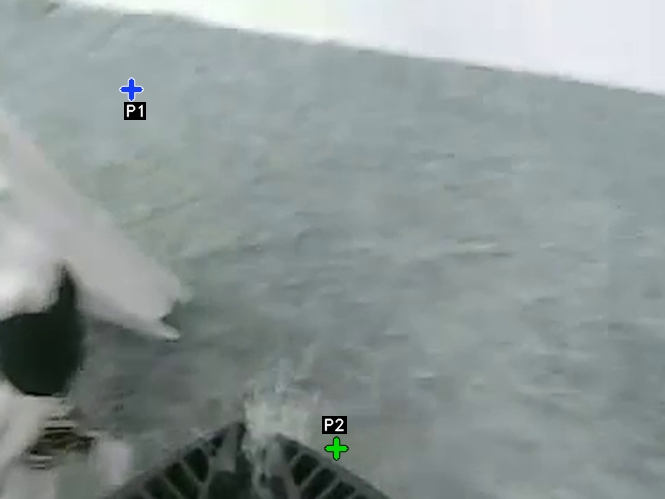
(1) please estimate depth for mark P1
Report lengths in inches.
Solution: It's 15.8 in away.
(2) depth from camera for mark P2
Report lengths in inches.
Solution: 9.6 in from the camera.
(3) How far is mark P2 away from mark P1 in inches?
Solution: Best guess: 9.2 in.
